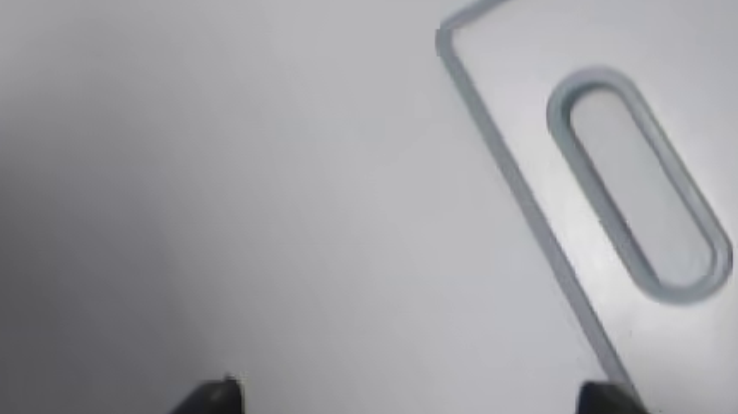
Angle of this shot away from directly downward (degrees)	25°
